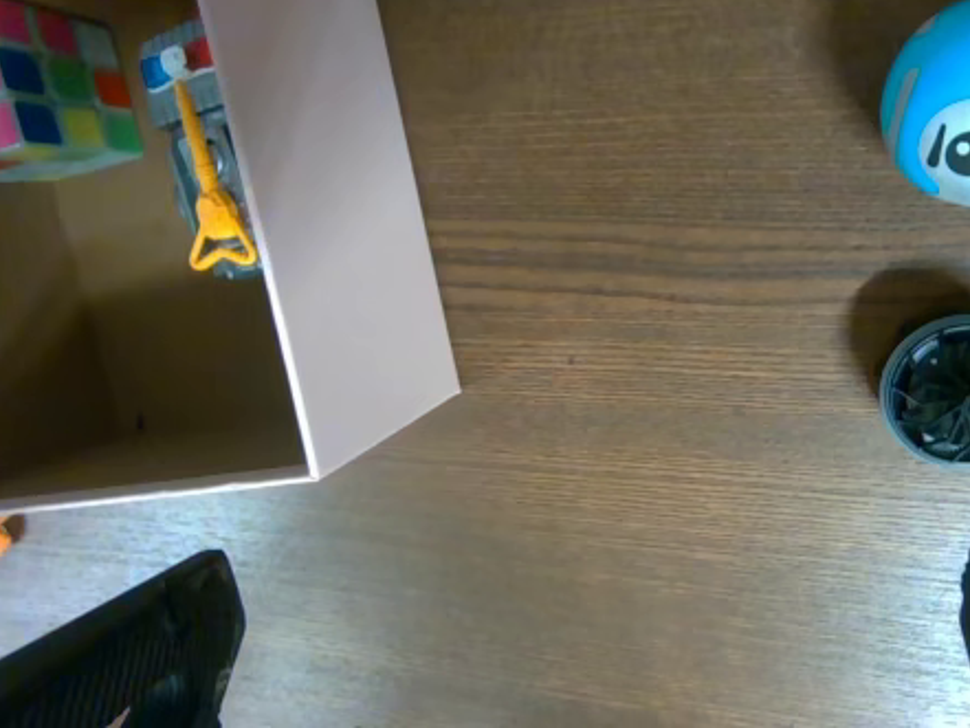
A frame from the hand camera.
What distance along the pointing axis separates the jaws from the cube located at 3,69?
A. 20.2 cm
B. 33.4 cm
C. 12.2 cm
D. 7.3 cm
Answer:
A
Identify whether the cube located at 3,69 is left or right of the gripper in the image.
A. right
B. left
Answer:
B
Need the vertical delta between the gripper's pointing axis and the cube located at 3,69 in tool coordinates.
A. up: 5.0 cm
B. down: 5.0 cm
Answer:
A
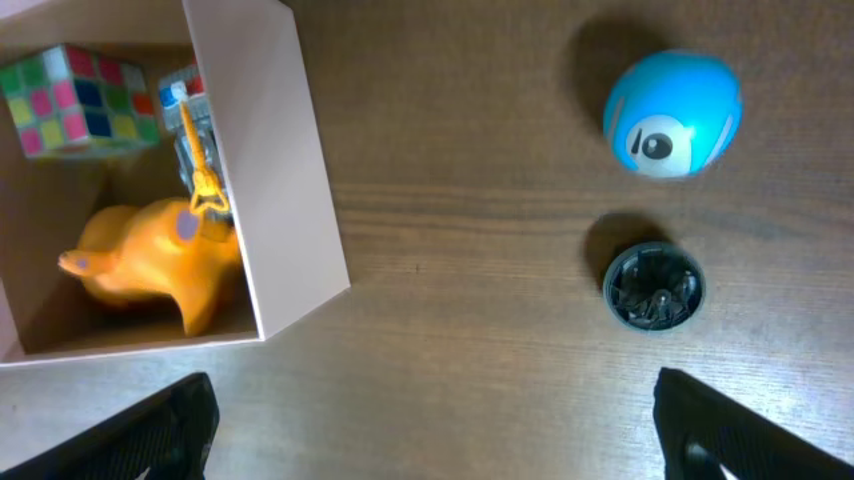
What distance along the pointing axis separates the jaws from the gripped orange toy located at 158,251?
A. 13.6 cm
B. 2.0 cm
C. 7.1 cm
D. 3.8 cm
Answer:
A
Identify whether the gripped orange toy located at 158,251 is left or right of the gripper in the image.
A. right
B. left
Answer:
B
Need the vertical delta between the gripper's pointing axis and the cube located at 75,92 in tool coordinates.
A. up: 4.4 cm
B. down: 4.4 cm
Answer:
A
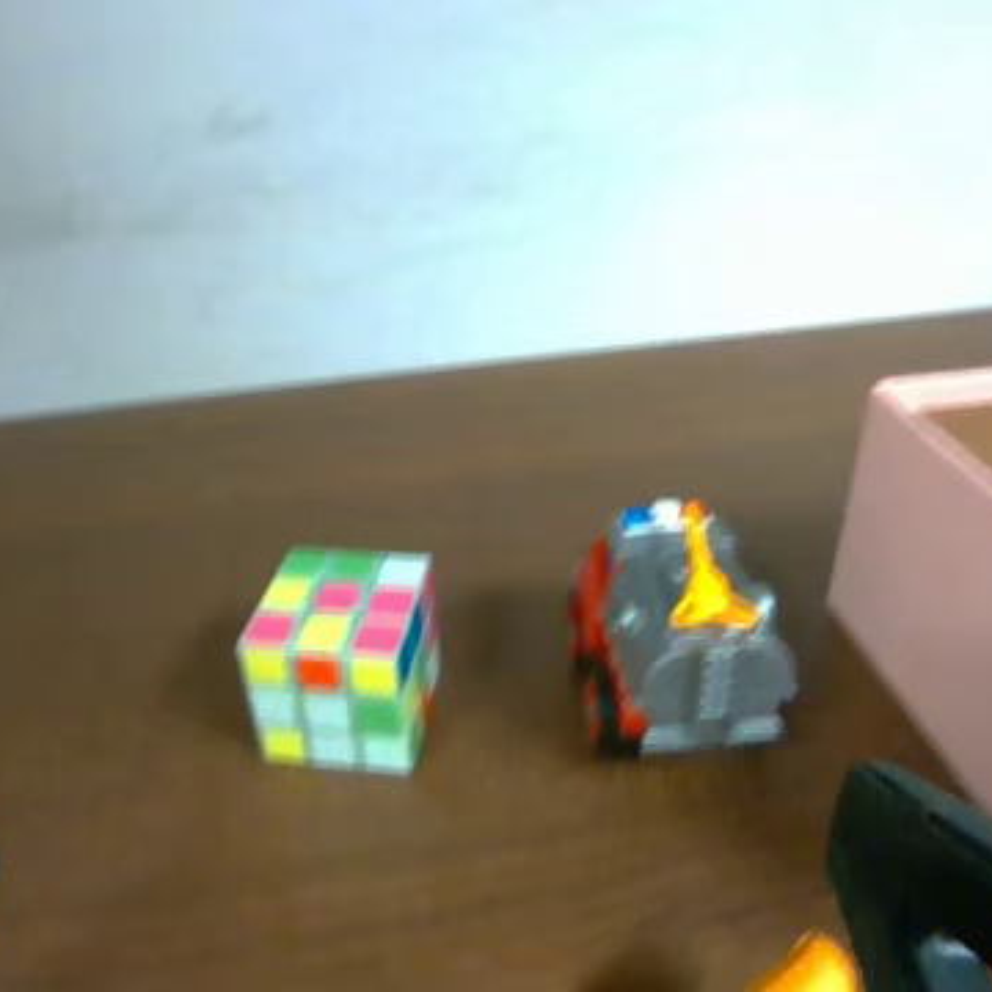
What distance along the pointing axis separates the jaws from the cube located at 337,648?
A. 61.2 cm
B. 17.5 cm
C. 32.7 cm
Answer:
B
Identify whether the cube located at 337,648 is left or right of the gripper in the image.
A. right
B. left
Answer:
B
